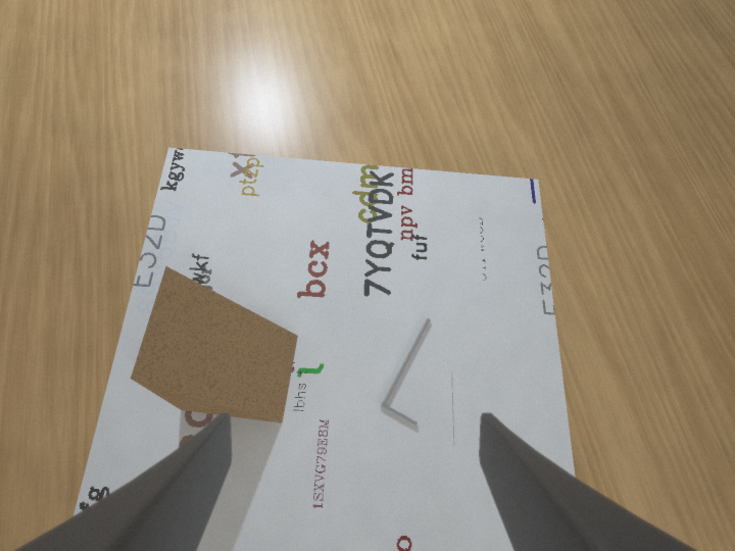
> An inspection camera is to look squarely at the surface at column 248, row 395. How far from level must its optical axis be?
~35 deg
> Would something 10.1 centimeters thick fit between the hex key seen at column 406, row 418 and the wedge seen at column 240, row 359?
no
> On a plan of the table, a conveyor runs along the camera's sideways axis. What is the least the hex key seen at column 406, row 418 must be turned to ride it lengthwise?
~61 deg
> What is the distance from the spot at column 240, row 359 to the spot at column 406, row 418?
~12.2 centimeters
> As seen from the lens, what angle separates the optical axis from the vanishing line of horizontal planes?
~65 deg
